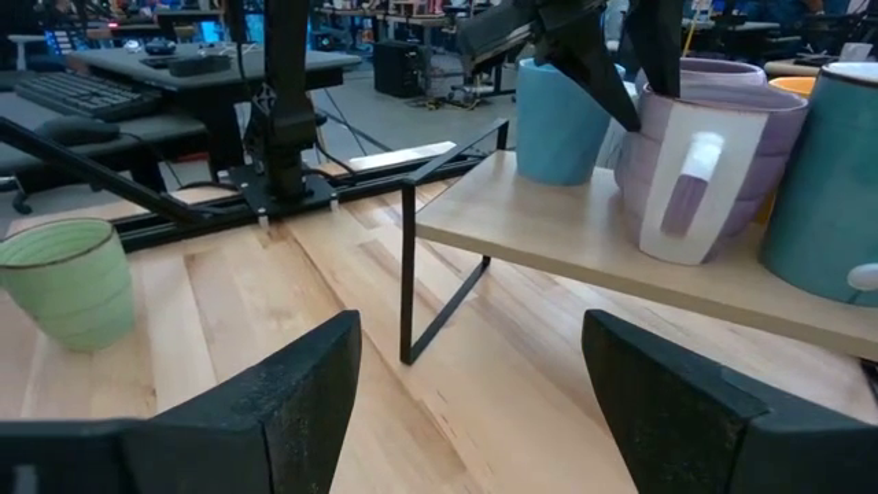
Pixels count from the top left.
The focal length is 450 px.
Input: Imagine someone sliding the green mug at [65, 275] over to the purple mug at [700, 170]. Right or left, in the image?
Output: right
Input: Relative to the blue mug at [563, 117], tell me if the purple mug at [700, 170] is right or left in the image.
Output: right
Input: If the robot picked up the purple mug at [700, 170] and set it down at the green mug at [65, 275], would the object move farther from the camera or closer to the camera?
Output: farther
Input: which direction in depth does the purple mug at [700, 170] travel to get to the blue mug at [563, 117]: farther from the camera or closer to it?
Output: farther
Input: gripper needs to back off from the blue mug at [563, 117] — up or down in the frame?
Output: down
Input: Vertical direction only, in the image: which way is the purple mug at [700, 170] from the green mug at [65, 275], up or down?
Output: up
